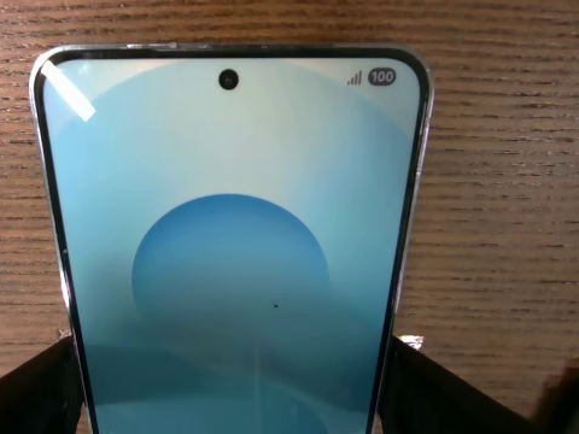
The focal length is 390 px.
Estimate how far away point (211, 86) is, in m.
0.07
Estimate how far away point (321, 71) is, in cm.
6.6
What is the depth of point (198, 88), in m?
0.07
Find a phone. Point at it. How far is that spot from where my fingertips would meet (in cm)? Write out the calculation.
Where the fingertips would meet: pixel (229, 356), depth ~ 9.5 cm
Phone: pixel (234, 152), depth ~ 6.9 cm
Forward = object depth - fingertip depth = 6.9 - 9.5 = -2.6 cm
Right of the fingertips ~ 0.1 cm
Down from the fingertips ~ -4.5 cm
Total distance = sqrt(forward**2 + right**2 + down**2) = sqrt((-2.6)**2 + 0.1**2 + (-4.5)**2) = 5.2 cm
